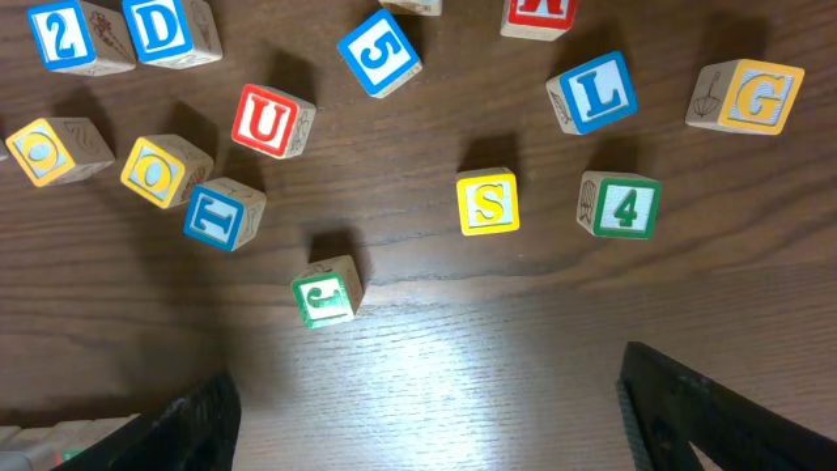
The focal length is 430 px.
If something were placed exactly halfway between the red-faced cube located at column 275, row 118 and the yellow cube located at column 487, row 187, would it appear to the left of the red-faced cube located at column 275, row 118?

no

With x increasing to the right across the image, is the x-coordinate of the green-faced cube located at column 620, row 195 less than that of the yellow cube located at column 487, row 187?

no

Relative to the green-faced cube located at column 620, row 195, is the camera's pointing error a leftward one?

yes

